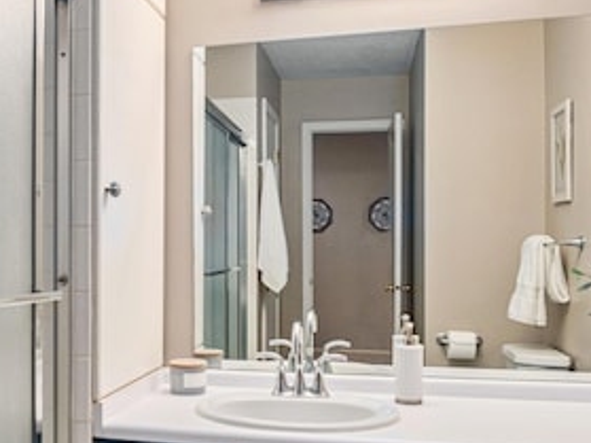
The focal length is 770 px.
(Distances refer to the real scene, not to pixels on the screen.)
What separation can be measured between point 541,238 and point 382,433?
859 millimetres

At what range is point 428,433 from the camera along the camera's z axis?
1902 mm

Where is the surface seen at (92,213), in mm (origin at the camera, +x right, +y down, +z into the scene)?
(-512, -22, 1894)

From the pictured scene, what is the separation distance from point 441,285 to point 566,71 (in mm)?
704

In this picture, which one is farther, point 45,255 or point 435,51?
point 435,51

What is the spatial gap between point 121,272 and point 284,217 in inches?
25.4

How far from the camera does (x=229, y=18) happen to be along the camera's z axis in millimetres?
2538

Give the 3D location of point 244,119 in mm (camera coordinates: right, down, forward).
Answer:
(-172, -329, 2538)

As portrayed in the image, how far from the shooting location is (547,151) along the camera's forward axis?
95.7 inches

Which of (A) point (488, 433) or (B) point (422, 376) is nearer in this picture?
(A) point (488, 433)

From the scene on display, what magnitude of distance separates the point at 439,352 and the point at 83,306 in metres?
1.12

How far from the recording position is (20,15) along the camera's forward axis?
67.0 inches

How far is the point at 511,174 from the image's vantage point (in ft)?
8.01

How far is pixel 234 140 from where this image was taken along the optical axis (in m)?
2.53

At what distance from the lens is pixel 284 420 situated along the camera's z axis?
2194mm

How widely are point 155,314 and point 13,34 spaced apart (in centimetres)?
103

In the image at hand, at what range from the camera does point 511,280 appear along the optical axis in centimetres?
243

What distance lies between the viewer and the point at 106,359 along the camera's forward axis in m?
1.94

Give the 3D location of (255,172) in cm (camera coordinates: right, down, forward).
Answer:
(-14, -16, 254)

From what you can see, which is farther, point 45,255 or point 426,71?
point 426,71

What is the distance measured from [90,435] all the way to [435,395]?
1.06 m
